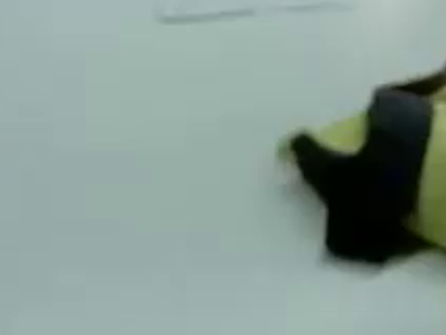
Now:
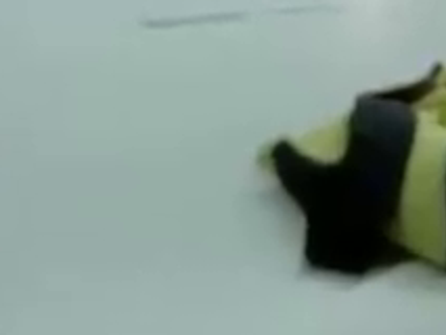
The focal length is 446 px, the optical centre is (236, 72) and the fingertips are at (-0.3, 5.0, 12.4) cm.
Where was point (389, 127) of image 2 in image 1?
[406, 119]
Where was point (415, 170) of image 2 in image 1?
[433, 161]
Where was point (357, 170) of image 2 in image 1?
[375, 162]
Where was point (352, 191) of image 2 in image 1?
[372, 182]
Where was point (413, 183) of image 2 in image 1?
[431, 174]
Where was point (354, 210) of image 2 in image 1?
[373, 201]
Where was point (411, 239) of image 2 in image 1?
[429, 230]
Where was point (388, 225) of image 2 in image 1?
[406, 215]
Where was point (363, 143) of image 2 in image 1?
[381, 135]
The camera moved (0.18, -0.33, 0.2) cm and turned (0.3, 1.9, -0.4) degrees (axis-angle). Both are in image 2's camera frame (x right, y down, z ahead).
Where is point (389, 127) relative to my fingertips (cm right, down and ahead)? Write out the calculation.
In image 1: (406, 119)
Lens distortion: too large to triangulate
Depth ≈ 27.5 cm
Right of the camera ≈ 9.9 cm
Down from the camera ≈ 3.6 cm
From the fingertips = (right, down, depth) - fingertips = (9.9, 3.6, 27.5) - (-0.3, 5.0, 12.4) = (10.2, -1.4, 15.1) cm
Between the fingers? no
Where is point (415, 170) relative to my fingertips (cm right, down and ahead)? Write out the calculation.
In image 1: (433, 161)
Lens distortion: too large to triangulate
Depth ≈ 25.6 cm
Right of the camera ≈ 11.1 cm
Down from the camera ≈ 6.1 cm
From the fingertips = (right, down, depth) - fingertips = (11.1, 6.1, 25.6) - (-0.3, 5.0, 12.4) = (11.4, 1.1, 13.2) cm
Between the fingers? no
